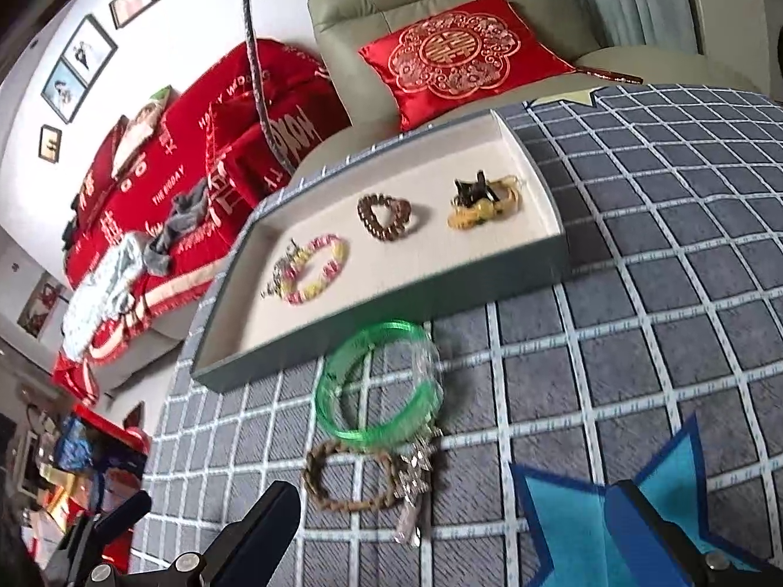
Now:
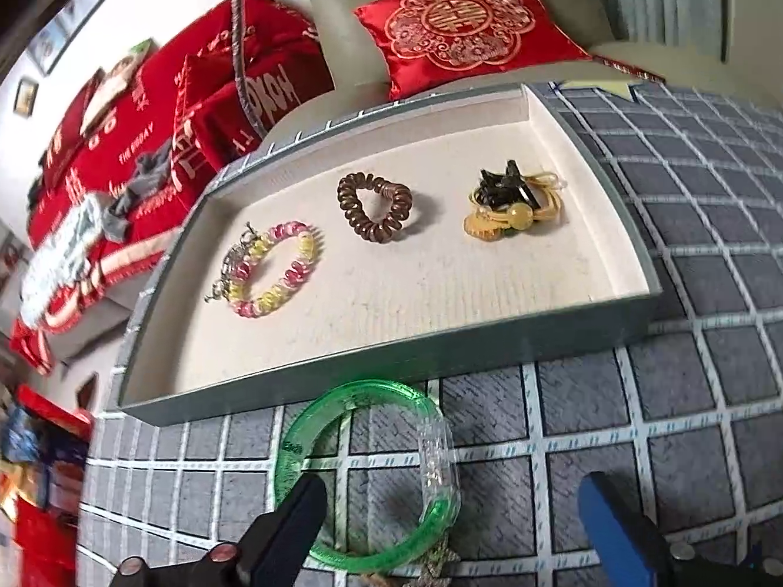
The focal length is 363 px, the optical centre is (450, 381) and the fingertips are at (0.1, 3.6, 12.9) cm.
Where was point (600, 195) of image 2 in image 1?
[538, 183]
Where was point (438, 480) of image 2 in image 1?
[423, 373]
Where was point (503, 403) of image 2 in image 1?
[473, 329]
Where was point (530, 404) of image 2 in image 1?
[491, 327]
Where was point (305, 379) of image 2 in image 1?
[338, 327]
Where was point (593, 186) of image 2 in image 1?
[535, 178]
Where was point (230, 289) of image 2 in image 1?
[281, 286]
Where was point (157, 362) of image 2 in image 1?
[225, 338]
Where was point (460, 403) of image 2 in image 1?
[445, 334]
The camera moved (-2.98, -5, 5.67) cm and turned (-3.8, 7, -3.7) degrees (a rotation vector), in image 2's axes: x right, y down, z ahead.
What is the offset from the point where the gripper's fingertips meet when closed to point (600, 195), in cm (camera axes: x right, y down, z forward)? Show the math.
In image 1: (538, 183)
Lens distortion: too large to triangulate
Estimated depth ≈ 13.9 cm
Right of the camera ≈ 6.8 cm
Down from the camera ≈ -8.5 cm
From the fingertips = (right, down, depth) - fingertips = (6.8, -8.5, 13.9) - (0.1, 3.6, 12.9) = (6.7, -12.1, 1.0) cm
Between the fingers? no
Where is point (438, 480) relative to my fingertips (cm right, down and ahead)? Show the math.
In image 1: (423, 373)
Lens distortion: small
With the camera's turn undone = (423, 373) rotated by (3.8, -7, 3.7) degrees = (379, 345)
Parallax in y = 345 - 480 = -135 px
Pixels from centre = 345 - 381 = -36 px
Depth = (focal length · move down - pixels from centre · move ahead) / parallax = (363 · (-5) - (-36) · 5.67) / (-135) = (-1815 - (-204.12)) / (-135) = -1610.88 / (-135) = 11.9 cm
Right of the camera = (x - centre x) · depth / focal length = (438 - 450) · 11.9 / 363 = -0.4 cm
Down from the camera = (y - centre y) · depth / focal length = (480 - 381) · 11.9 / 363 = 3.2 cm
From the fingertips = (right, down, depth) - fingertips = (-0.4, 3.2, 11.9) - (0.1, 3.6, 12.9) = (-0.5, -0.4, -1.0) cm
Between the fingers? yes
